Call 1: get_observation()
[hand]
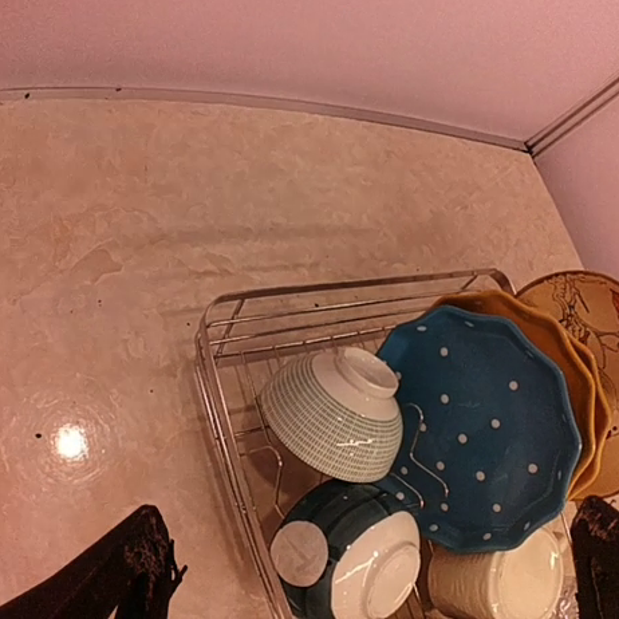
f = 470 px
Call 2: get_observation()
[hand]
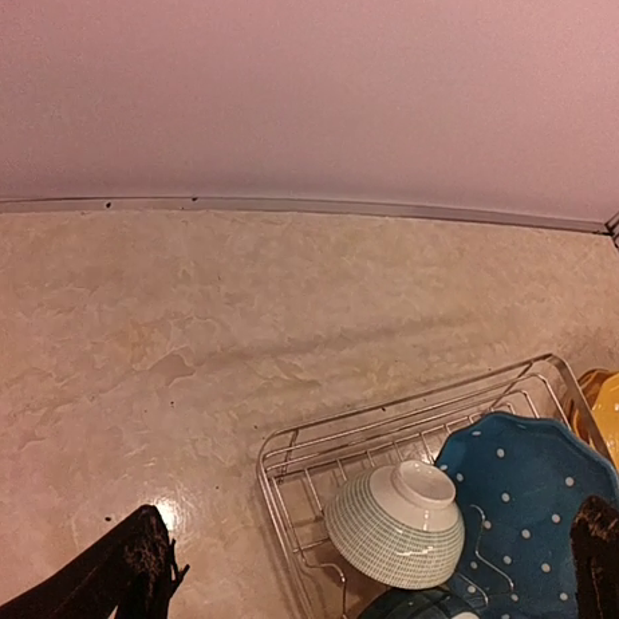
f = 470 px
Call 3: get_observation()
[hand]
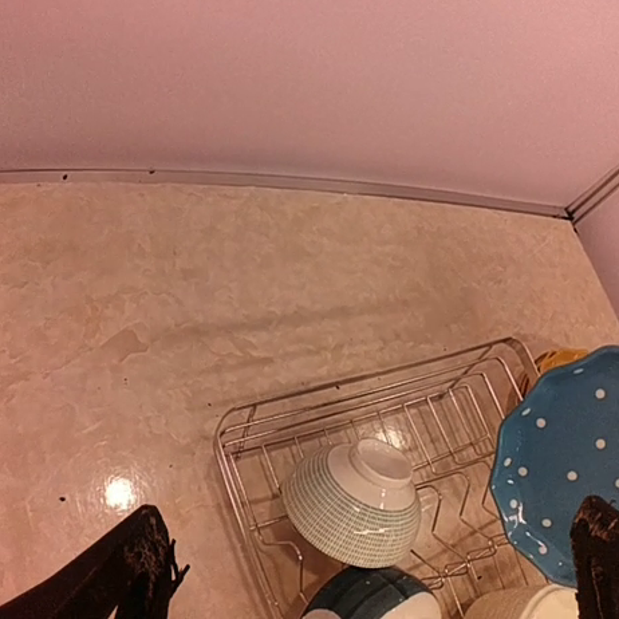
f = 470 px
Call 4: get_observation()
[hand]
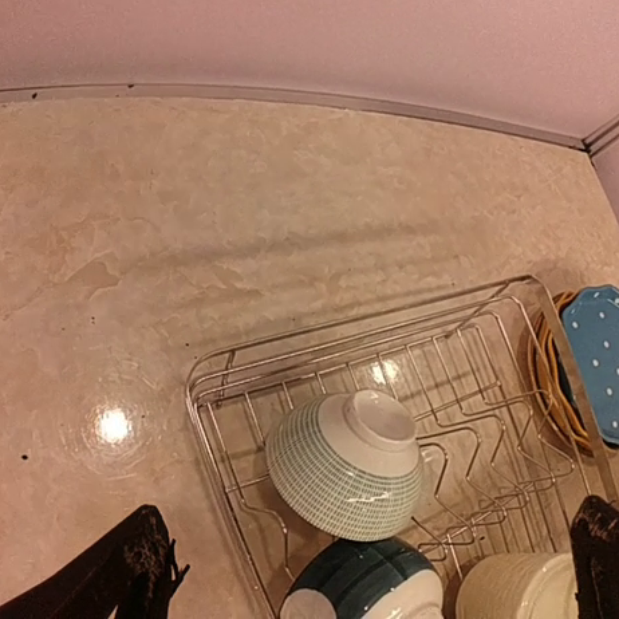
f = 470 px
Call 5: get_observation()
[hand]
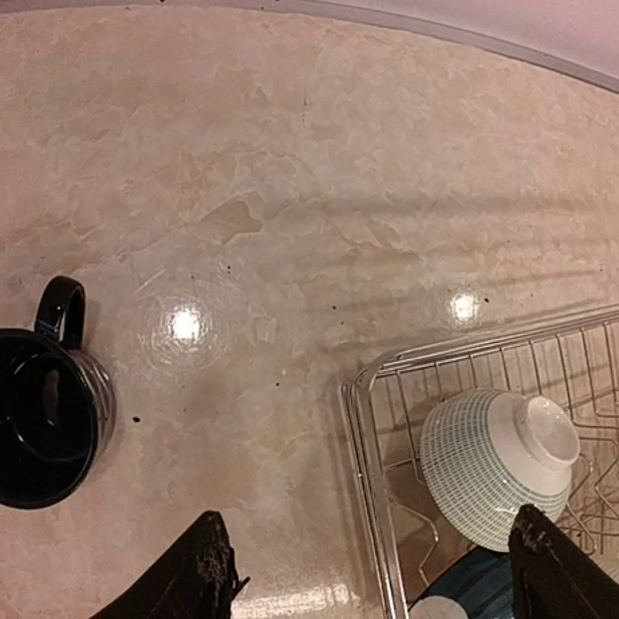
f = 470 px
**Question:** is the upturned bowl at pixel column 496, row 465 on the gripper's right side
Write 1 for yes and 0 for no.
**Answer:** 1

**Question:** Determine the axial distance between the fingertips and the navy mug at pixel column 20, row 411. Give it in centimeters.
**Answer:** About 12 cm.

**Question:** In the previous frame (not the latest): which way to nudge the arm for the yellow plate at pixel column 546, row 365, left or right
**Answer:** That's right.

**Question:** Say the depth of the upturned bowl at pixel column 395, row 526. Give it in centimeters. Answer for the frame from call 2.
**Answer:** Roughly 29 cm from the viewpoint.

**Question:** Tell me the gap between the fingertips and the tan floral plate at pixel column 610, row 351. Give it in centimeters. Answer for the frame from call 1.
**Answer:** Something like 33 cm.

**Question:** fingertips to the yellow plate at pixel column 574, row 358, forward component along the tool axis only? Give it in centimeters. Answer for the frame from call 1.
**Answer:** Something like 20 cm.

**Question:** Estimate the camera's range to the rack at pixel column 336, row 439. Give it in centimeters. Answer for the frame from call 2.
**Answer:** The depth is 43 cm.

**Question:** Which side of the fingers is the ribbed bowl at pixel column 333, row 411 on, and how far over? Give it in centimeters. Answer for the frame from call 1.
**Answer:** Maybe 2 cm left.

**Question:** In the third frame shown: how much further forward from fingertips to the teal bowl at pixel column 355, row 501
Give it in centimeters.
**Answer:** 14 cm forward.

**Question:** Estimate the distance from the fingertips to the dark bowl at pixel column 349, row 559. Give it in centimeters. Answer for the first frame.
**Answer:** 18 cm, roughly.

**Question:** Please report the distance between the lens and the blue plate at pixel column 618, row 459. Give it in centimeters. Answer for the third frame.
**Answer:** Estimated at 29 cm.

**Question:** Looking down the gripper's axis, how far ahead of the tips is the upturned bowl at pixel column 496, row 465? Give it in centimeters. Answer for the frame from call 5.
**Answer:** I'd say 11 cm.

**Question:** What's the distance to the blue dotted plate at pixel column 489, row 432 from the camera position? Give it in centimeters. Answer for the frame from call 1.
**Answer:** Roughly 33 cm.

